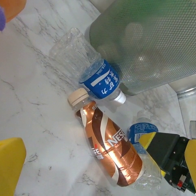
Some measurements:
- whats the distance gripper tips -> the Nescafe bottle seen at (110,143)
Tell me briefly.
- approx 144 mm
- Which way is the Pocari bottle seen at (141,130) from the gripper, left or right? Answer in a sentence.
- That's right.
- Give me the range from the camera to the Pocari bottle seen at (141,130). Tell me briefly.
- Roughly 322 mm.
